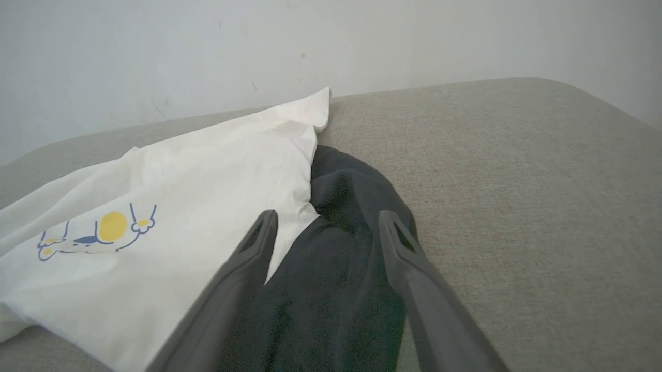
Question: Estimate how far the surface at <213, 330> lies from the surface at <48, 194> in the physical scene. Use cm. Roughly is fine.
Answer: 28

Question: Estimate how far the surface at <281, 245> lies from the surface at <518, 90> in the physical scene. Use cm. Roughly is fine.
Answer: 38

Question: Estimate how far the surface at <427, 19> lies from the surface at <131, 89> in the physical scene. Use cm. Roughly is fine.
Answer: 67

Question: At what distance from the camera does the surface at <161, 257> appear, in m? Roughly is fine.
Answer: 0.17

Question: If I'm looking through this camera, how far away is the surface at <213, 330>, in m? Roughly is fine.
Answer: 0.06

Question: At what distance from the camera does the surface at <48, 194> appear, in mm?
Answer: 221

